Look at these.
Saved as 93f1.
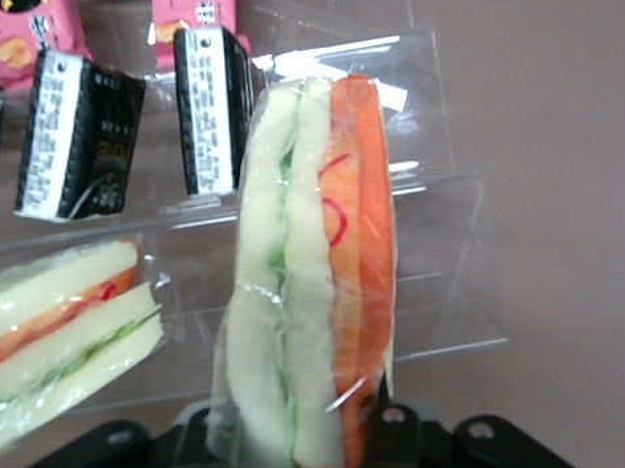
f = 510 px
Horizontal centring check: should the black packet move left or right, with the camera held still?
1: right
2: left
1
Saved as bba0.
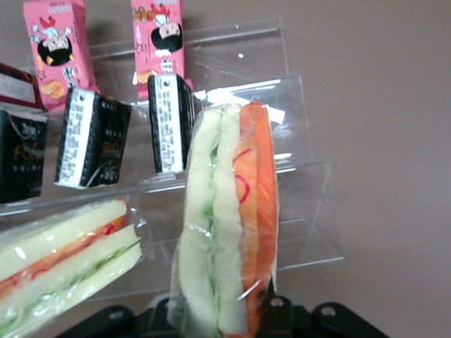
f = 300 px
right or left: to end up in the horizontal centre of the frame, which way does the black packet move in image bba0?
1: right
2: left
1
